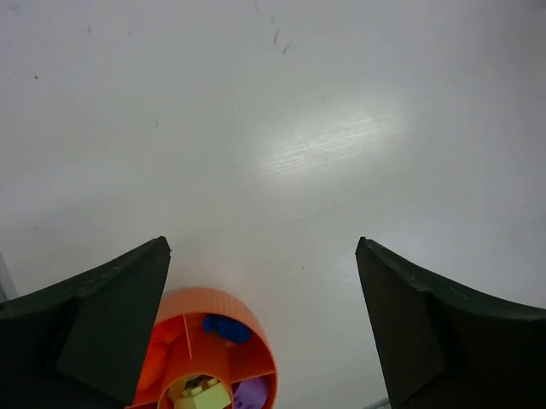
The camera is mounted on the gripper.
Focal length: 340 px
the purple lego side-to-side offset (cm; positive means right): -1.7
